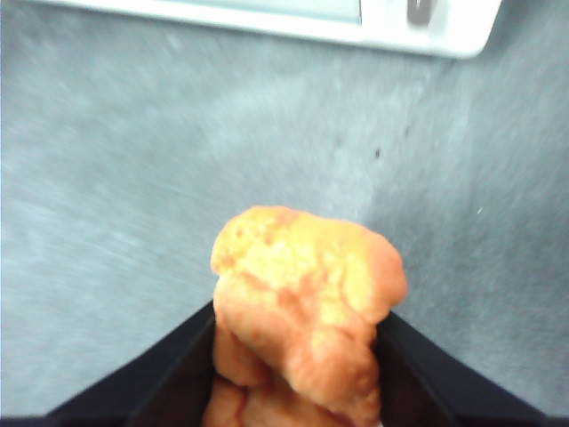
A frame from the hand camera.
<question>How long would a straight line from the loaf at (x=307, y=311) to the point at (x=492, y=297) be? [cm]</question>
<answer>About 14.9 cm.</answer>
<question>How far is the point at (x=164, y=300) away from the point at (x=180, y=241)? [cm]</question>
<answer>About 3.6 cm.</answer>
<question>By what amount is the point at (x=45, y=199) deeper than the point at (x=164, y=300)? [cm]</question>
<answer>About 3.8 cm.</answer>
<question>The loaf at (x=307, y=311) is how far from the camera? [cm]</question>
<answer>About 9.4 cm.</answer>
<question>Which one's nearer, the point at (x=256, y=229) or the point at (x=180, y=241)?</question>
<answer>The point at (x=256, y=229).</answer>
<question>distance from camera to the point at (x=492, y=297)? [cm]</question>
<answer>About 20.4 cm.</answer>
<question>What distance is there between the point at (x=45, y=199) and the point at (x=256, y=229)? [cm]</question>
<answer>About 23.6 cm.</answer>
